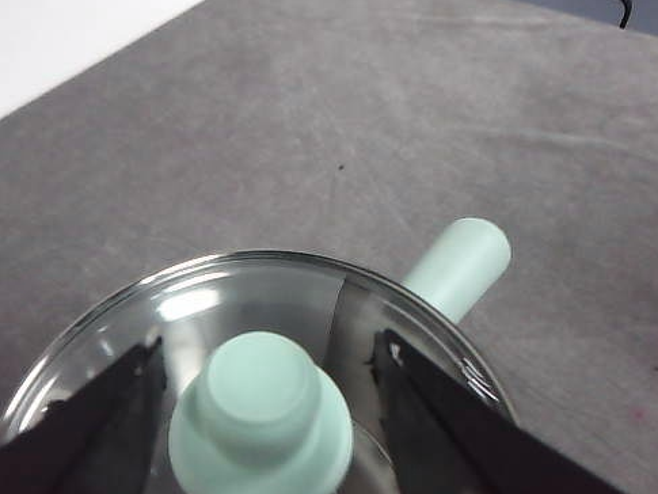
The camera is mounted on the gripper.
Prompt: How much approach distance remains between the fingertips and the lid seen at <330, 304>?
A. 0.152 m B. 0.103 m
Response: B. 0.103 m

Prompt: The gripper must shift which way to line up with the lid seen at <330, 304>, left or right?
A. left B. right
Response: B. right

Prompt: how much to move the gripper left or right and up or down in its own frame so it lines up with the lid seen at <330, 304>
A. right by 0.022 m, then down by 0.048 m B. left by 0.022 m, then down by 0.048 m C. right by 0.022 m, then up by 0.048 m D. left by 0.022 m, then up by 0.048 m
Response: A. right by 0.022 m, then down by 0.048 m

